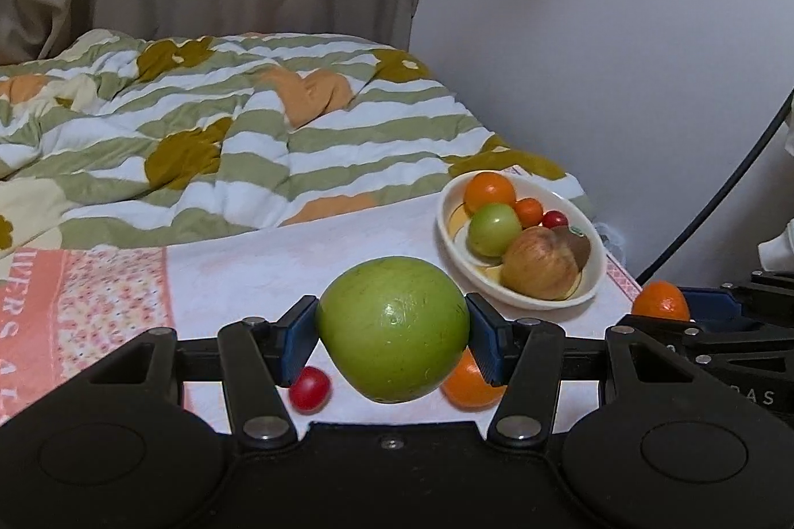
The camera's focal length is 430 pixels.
Would you mind estimating how wide the green apple at (394, 318) is, in cm?
4.6
How much distance separates the camera from the small red fruit at (311, 391), in cm?
27.8
how far apart the small red fruit at (311, 391) and the green apple at (394, 318)
Use cm.
19.3
